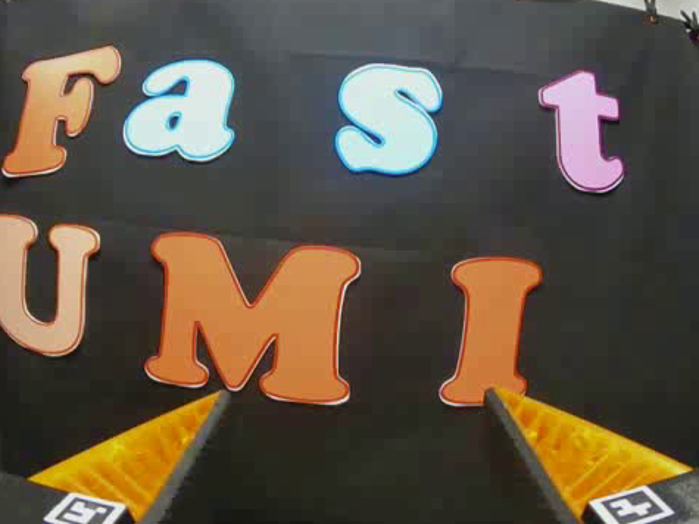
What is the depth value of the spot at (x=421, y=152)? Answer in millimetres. 793
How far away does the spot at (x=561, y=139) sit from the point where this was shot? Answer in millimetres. 802
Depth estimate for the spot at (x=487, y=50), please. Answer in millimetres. 818
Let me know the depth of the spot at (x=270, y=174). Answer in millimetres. 797
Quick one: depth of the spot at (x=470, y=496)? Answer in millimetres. 786
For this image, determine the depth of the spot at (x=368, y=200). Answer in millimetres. 792
